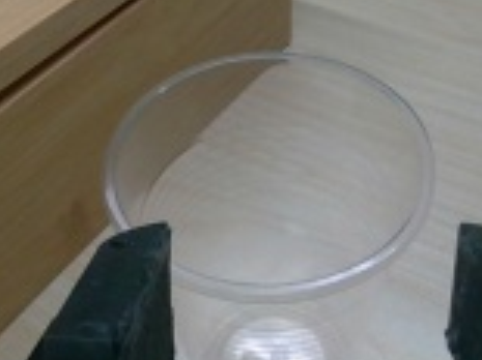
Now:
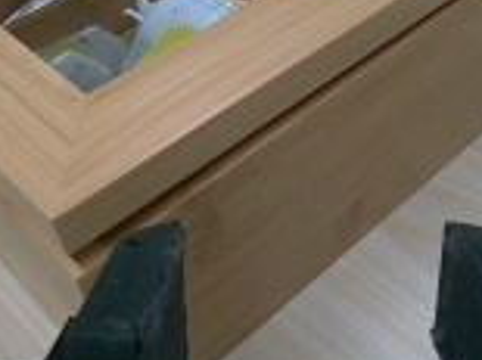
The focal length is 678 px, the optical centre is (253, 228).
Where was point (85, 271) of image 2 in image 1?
out of view
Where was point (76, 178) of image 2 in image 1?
out of view
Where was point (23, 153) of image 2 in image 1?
out of view
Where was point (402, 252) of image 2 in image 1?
hidden
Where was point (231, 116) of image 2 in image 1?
out of view
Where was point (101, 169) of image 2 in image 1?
out of view
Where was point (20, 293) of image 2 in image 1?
out of view
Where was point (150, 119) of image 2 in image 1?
out of view
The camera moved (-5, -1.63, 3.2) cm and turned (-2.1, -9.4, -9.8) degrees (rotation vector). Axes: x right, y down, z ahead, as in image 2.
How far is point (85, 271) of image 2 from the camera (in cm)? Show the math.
Same point in image 1: out of view, so can't triangulate
Estimated depth ≈ 13.2 cm
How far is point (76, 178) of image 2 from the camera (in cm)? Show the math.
Same point in image 1: out of view, so can't triangulate
Estimated depth ≈ 12.3 cm
